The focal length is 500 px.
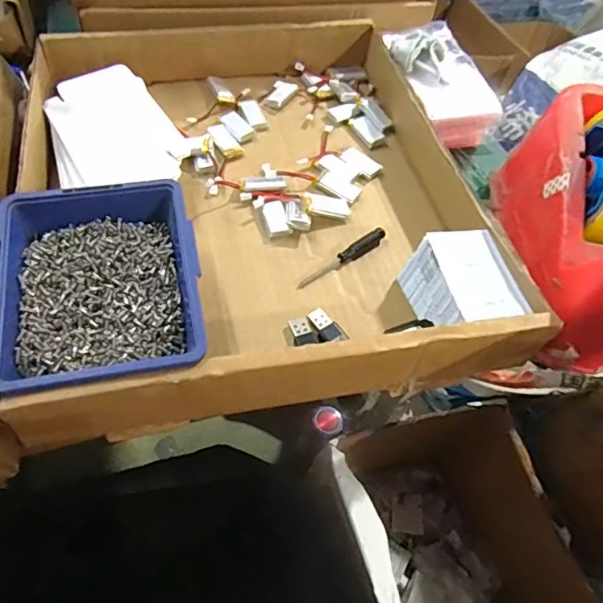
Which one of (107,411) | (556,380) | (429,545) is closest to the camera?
(107,411)

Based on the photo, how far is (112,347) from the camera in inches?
11.91

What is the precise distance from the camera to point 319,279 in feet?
1.30

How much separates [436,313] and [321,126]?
237 mm

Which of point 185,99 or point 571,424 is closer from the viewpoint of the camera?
point 185,99

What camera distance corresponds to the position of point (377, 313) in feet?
1.25

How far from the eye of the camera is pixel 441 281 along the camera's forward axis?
359mm

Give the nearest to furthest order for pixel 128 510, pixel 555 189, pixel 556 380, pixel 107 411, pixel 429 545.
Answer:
1. pixel 107 411
2. pixel 555 189
3. pixel 128 510
4. pixel 556 380
5. pixel 429 545

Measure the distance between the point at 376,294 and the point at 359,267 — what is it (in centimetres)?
2.8

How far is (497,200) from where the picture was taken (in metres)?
0.44

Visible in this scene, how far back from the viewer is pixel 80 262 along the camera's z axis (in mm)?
329

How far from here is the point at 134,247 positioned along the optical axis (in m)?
0.34

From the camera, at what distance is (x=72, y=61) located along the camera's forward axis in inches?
17.71

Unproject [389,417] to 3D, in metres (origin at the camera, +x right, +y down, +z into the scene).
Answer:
(0.125, 0.166, 0.752)

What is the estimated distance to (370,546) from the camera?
65.0 cm

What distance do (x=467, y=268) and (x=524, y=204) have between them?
0.302 feet

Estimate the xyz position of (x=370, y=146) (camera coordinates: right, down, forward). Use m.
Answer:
(0.066, -0.151, 0.478)

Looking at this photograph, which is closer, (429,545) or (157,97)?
(157,97)

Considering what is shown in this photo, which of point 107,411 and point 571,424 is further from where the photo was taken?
point 571,424

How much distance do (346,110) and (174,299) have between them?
297 millimetres

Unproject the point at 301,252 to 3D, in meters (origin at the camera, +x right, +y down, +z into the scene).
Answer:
(-0.001, -0.041, 0.405)

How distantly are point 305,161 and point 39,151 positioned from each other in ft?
0.76

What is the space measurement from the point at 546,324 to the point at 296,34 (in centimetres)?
37.0
